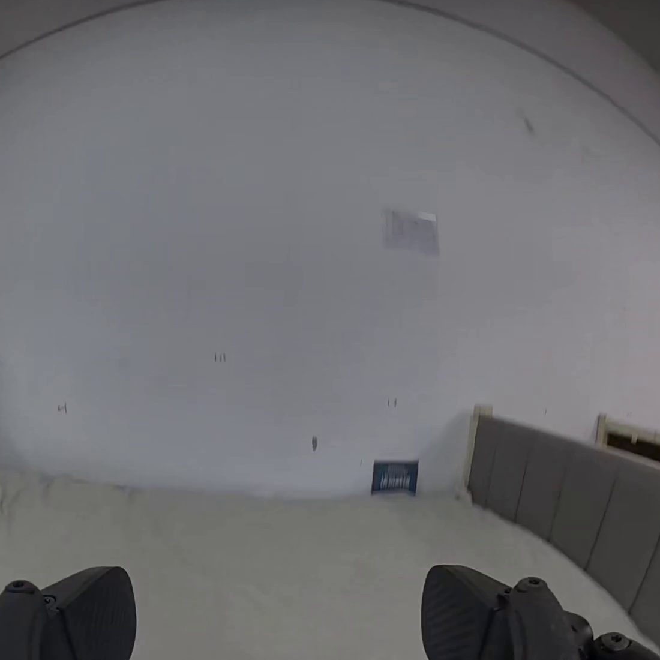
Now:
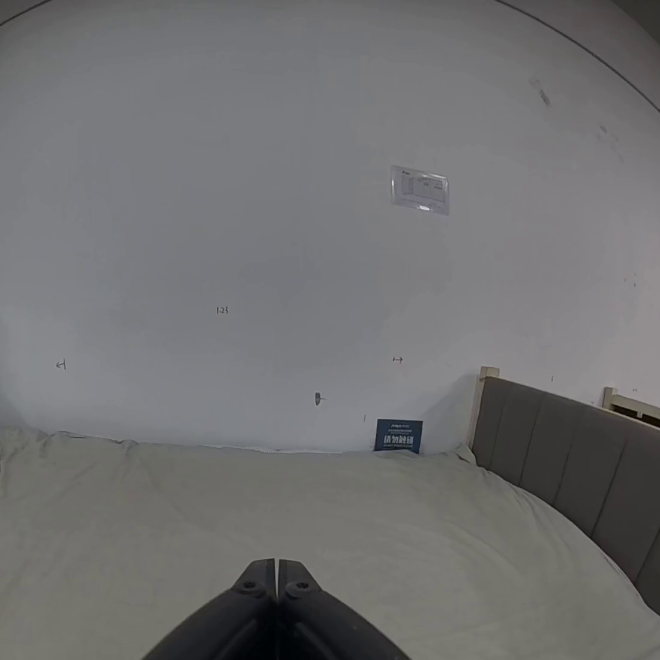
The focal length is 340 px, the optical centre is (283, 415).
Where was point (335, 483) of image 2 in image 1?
[333, 528]
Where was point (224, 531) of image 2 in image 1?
[225, 578]
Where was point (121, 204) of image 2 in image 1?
[120, 250]
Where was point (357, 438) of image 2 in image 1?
[354, 481]
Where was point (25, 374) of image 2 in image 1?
[26, 415]
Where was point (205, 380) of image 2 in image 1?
[204, 426]
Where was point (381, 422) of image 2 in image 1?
[377, 464]
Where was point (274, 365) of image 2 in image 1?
[271, 410]
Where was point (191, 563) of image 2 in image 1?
[193, 610]
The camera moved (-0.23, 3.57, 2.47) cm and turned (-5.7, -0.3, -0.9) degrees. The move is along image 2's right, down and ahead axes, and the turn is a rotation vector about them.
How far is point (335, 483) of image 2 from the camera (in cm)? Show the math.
Match in image 1: (333, 528)
Lens distortion: small
Corrected for the turn = (333, 528) rotated by (5.7, 0.3, 0.9) degrees = (332, 492)
Disparity in y = 492 - 483 = 9 px, too small to triangulate
Depth by eye ~ 89.1 cm
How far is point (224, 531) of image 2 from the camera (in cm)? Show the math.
Match in image 1: (225, 578)
Lens distortion: too large to triangulate
Depth by eye ~ 64.4 cm
